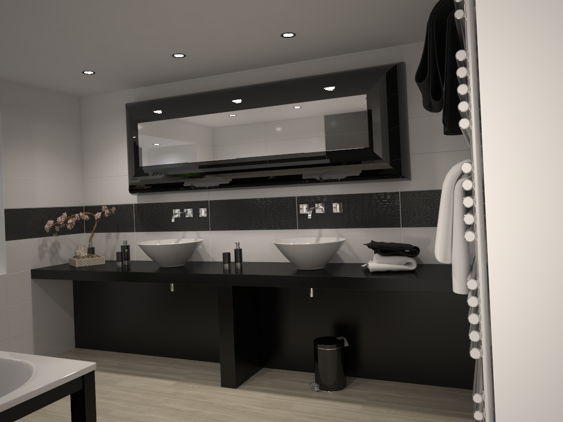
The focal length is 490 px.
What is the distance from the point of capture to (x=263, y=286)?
138 inches

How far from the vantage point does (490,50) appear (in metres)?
0.73

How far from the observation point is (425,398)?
3287 mm

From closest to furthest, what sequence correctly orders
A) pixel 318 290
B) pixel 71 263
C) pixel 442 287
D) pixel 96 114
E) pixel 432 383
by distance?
pixel 442 287, pixel 432 383, pixel 318 290, pixel 71 263, pixel 96 114

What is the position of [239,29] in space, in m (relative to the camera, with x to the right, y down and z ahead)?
(-0.28, -1.11, 3.27)

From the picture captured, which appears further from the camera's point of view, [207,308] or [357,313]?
[207,308]

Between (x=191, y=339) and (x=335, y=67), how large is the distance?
2.64 metres

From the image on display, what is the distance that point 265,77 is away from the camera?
4.20 m

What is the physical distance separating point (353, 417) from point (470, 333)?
2.34 meters

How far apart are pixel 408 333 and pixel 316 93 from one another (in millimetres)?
1922

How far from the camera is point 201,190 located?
435 cm

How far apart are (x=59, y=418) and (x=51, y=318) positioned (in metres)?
1.59

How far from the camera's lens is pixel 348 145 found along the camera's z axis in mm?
3650

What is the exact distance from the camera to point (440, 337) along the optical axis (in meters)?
3.47

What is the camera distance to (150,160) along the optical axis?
4.37 m

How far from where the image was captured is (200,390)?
3.58 metres

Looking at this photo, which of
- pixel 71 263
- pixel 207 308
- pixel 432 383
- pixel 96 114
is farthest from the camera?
pixel 96 114

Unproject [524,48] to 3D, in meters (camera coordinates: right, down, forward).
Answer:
(0.35, -0.21, 0.71)

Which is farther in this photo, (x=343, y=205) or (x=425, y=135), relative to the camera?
(x=343, y=205)

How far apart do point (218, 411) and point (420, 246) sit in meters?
1.87

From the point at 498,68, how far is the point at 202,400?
128 inches

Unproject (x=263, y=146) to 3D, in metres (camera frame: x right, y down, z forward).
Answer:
(-0.15, -0.39, 3.93)

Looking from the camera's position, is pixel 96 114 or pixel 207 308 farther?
pixel 96 114
